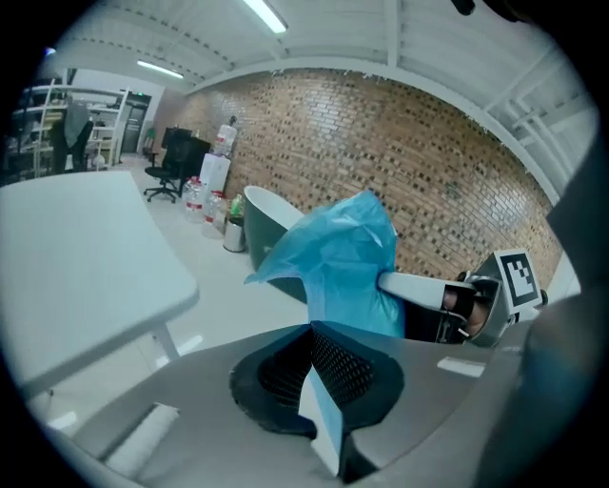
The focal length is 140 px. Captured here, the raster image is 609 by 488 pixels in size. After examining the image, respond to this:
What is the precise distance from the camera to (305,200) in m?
1.515

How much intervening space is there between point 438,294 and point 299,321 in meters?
1.009

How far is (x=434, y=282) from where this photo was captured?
117mm

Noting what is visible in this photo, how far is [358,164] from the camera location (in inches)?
48.40

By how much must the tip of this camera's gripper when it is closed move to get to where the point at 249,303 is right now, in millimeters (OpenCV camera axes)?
(-413, 353, 821)

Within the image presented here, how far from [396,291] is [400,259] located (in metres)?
1.345

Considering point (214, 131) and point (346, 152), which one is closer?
point (346, 152)

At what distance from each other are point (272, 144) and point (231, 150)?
2.575 feet

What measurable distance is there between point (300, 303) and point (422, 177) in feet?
5.092

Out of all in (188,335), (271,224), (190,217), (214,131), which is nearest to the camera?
(188,335)

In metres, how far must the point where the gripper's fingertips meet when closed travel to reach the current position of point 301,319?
1.010

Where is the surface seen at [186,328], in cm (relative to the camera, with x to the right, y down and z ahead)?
(-64.7, 44.1, 56.6)

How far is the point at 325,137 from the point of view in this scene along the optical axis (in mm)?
1284

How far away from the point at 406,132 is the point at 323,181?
3.193 ft

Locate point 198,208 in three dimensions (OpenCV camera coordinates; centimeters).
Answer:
(-129.4, -44.6, 143.9)

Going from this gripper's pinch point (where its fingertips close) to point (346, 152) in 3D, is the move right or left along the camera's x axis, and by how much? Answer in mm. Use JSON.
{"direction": "right", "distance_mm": 380}

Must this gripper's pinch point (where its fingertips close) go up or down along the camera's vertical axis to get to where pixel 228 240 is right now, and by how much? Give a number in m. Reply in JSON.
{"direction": "up", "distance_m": 0.104}

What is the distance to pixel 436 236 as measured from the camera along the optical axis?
106.1cm

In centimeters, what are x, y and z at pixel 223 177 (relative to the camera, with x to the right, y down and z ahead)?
(-121.4, -98.2, 178.5)

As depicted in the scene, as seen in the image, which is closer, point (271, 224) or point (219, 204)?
point (271, 224)

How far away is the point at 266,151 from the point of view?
157.5cm

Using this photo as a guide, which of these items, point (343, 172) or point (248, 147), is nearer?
point (343, 172)

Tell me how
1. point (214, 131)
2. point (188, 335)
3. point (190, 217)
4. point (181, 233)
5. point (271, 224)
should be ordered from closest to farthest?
point (188, 335), point (271, 224), point (181, 233), point (190, 217), point (214, 131)

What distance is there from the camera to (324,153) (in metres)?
1.330

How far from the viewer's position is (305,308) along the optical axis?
3.646 feet

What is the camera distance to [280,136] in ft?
4.825

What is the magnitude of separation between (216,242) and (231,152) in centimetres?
145.3
